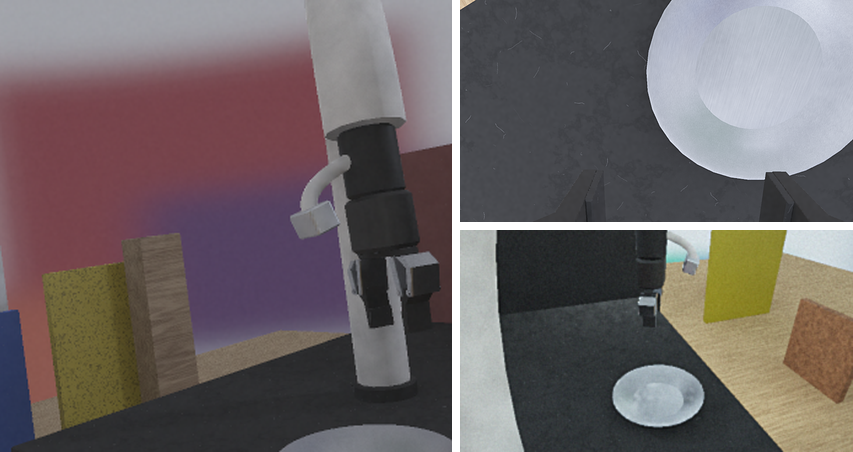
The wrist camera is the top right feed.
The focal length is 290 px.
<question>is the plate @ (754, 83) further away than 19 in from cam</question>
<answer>No.</answer>
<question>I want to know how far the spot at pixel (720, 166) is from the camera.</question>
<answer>24.9 cm.</answer>
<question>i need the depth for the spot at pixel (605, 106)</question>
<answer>26.1 cm.</answer>
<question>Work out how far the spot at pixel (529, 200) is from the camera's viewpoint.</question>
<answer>29.9 cm.</answer>
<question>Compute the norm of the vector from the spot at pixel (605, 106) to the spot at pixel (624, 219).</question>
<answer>12.3 cm.</answer>
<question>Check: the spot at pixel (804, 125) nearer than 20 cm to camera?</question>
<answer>No.</answer>
